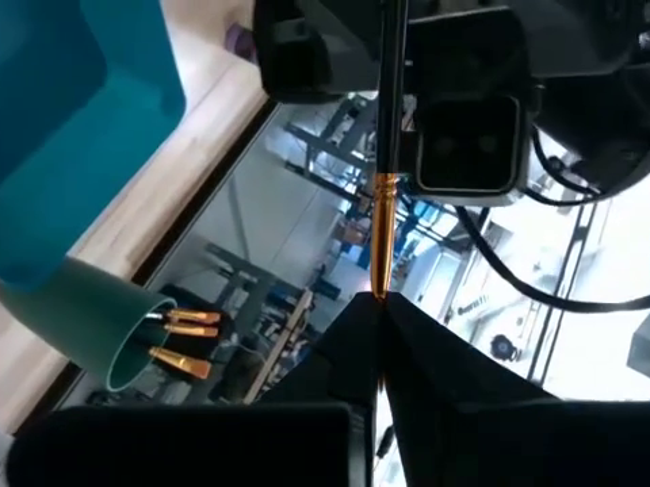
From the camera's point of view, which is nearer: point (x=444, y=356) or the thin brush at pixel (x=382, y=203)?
Point (x=444, y=356).
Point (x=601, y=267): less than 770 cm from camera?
Yep.
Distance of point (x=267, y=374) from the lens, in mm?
2915 mm.
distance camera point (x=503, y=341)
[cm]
359.9 cm.
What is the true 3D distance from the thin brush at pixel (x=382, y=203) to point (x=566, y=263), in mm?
3734 mm.
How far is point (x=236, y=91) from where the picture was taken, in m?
0.583 m.
